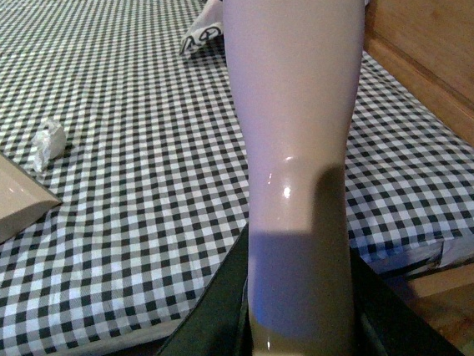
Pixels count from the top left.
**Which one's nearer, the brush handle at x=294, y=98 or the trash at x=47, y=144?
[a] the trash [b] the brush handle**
[b]

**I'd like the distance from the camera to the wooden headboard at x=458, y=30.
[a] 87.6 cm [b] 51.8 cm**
[b]

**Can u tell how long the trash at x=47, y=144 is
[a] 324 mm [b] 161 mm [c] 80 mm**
[c]

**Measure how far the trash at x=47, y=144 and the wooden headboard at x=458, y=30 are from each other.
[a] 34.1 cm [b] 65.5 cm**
[b]

